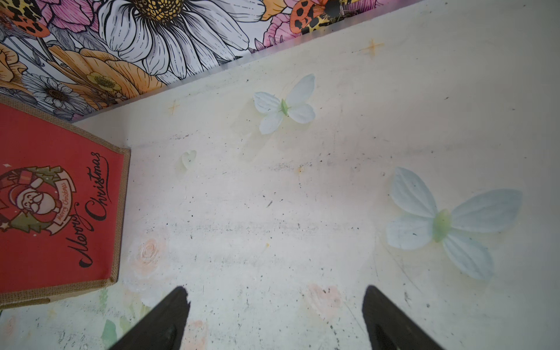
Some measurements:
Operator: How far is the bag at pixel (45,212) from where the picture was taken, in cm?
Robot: 27.9 centimeters
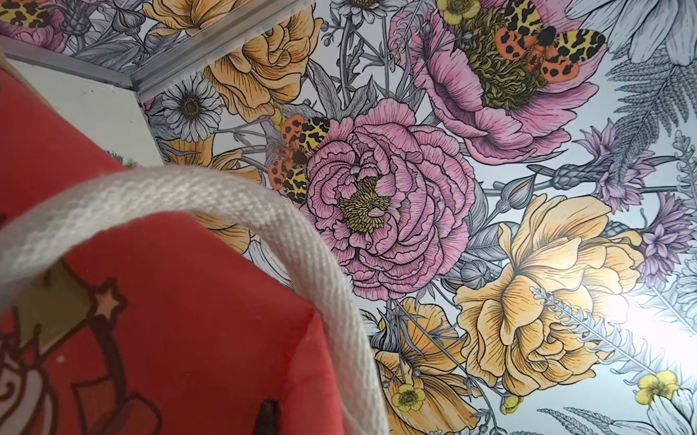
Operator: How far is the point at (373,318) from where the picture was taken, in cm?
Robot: 72.2 centimeters
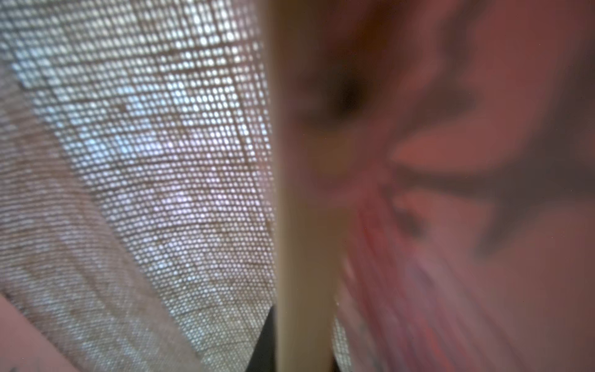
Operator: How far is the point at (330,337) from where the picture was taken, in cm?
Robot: 7.2 centimeters
